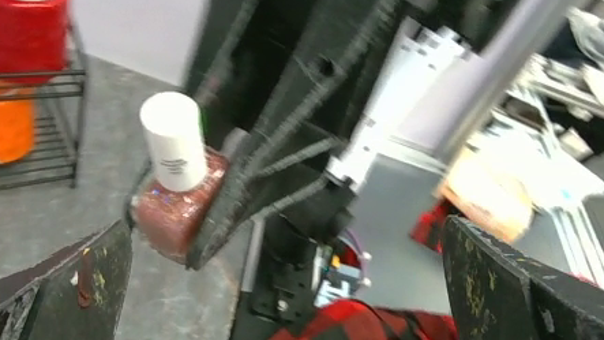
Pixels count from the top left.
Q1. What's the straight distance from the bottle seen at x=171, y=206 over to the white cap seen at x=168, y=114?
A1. Approximately 3.8 centimeters.

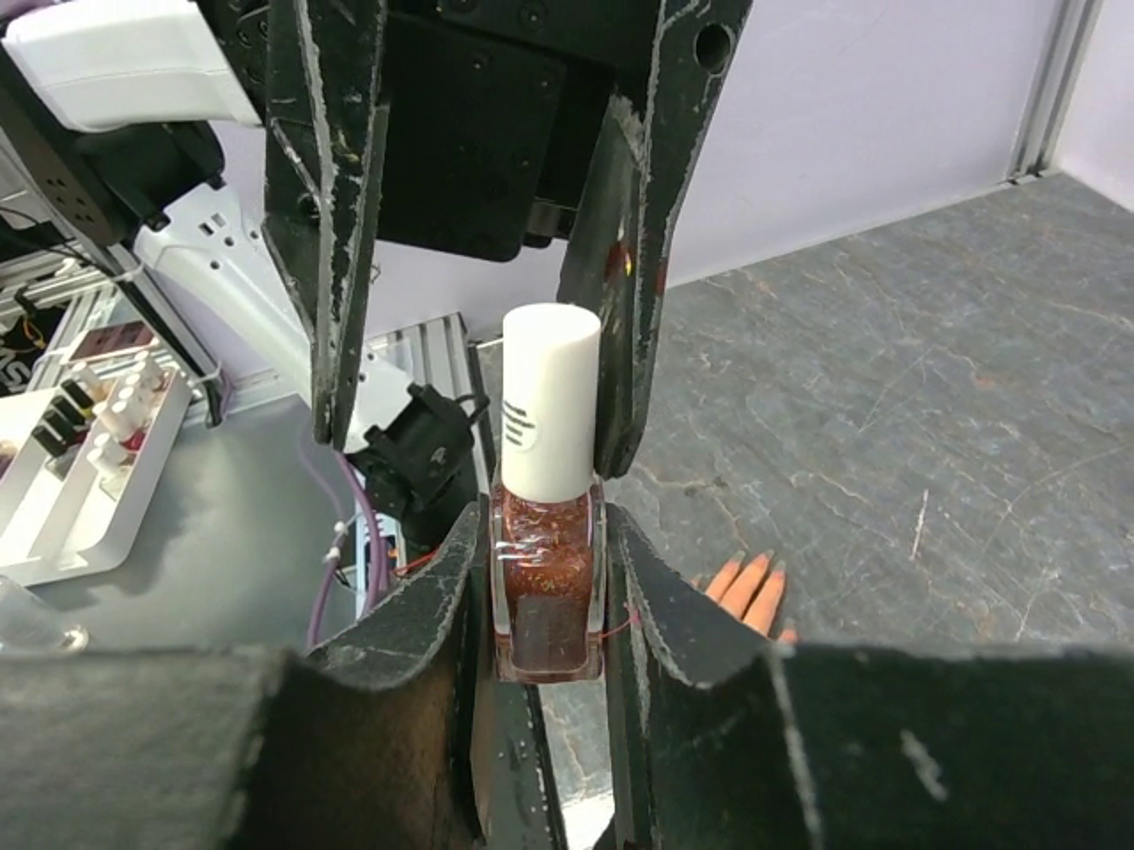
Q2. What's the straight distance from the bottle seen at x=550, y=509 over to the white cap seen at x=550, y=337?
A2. Approximately 3.1 centimeters.

